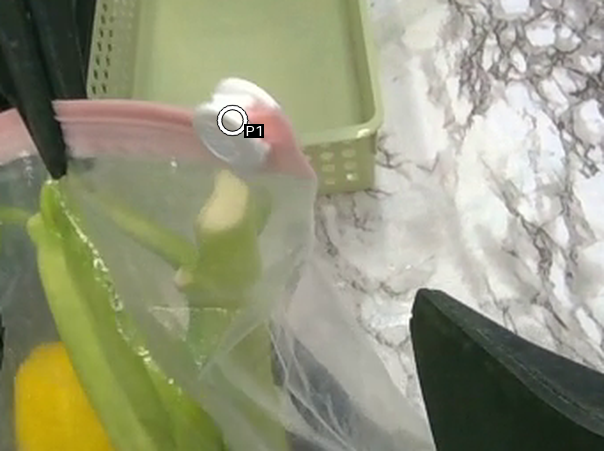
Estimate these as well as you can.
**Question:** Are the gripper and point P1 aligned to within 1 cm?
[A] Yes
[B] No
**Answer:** B

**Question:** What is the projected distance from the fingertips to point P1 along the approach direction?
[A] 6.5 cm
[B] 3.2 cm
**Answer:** B

